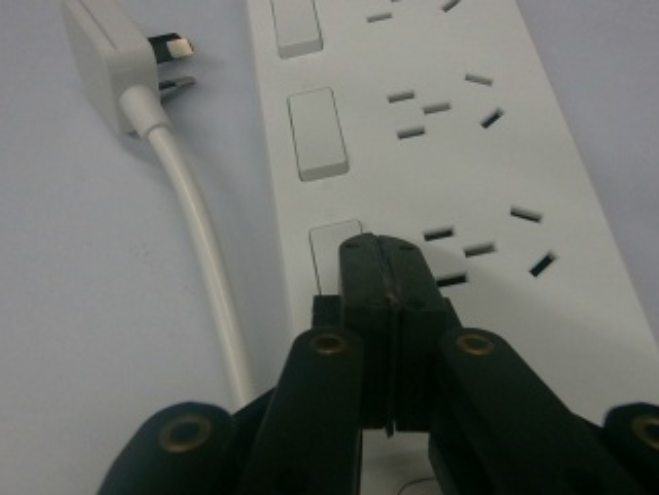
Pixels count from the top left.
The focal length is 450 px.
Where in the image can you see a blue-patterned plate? I'd need a view that shows the blue-patterned plate, and this one doesn't.
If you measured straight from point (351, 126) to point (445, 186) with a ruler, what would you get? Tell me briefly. Just about 3.3cm.
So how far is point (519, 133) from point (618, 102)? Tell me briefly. About 5.5cm, straight-line.
